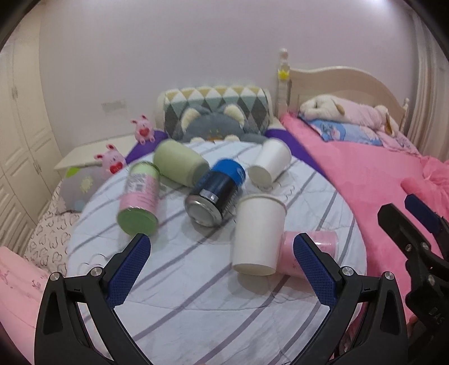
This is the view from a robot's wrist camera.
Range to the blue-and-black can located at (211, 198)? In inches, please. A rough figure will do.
10 inches

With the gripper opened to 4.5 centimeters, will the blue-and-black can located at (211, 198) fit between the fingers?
No

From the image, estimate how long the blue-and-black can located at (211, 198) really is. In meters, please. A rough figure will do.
0.12 meters

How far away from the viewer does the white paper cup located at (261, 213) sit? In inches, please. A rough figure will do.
8 inches

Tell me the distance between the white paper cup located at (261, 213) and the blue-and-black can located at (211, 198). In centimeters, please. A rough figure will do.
7 centimeters

